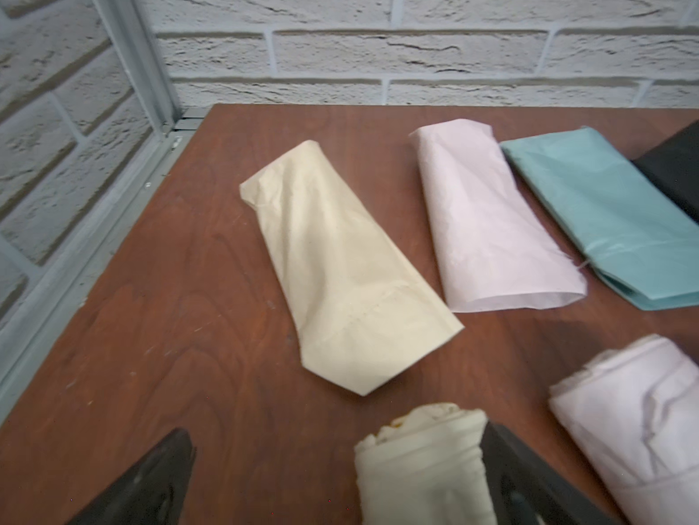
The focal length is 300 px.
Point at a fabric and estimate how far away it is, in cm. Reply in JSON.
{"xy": [371, 319], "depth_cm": 16.3}
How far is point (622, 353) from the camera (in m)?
0.129
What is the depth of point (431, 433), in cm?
11.0
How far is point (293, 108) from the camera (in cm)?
37.5
